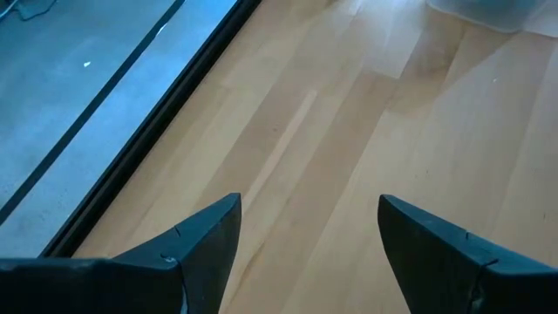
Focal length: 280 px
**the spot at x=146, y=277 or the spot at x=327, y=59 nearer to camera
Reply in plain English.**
the spot at x=146, y=277

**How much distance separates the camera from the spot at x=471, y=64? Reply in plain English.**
0.334 meters or so.

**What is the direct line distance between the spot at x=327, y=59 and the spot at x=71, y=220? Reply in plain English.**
Roughly 0.368 meters in a straight line.

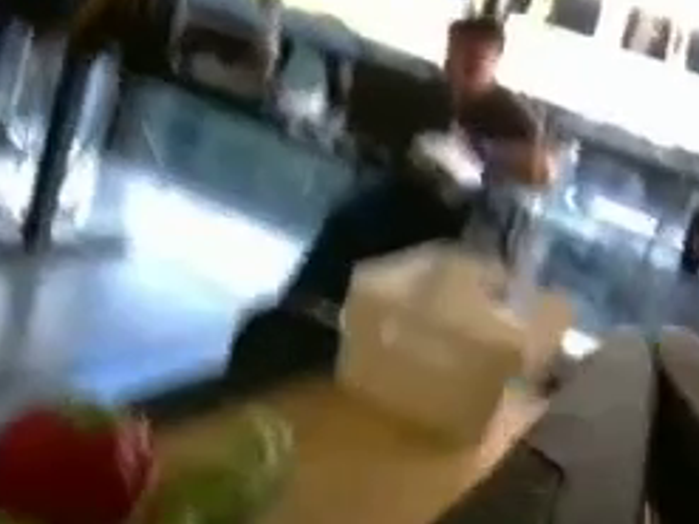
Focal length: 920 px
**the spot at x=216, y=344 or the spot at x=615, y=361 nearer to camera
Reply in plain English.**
the spot at x=615, y=361

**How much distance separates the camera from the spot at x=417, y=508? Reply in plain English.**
0.546 meters or so.

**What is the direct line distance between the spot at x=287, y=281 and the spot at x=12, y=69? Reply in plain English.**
Roughly 2.029 meters in a straight line.

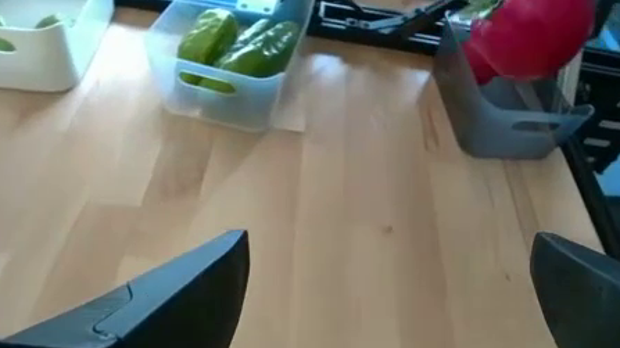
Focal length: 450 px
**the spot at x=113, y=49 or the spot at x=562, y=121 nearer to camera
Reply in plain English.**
the spot at x=562, y=121

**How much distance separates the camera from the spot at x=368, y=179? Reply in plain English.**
0.473 meters or so.

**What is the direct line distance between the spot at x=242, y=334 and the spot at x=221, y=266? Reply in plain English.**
Roughly 0.287 meters in a straight line.

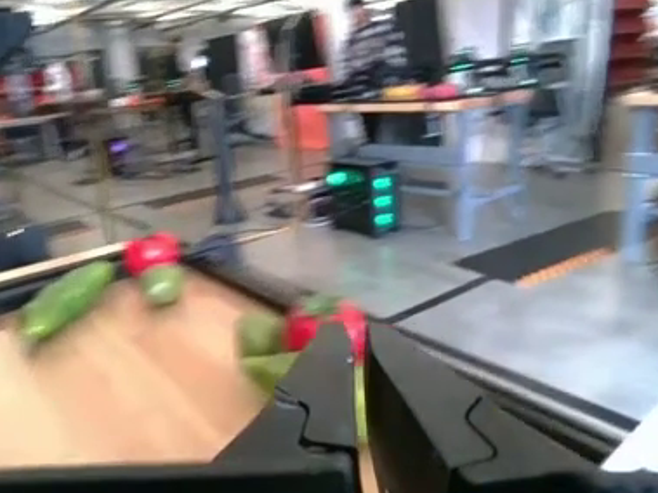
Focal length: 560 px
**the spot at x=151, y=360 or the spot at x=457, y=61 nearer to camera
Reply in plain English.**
the spot at x=151, y=360

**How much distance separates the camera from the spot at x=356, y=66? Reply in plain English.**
4.135 meters or so.

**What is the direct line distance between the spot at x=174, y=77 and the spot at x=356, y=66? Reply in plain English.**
Roughly 1.741 meters in a straight line.

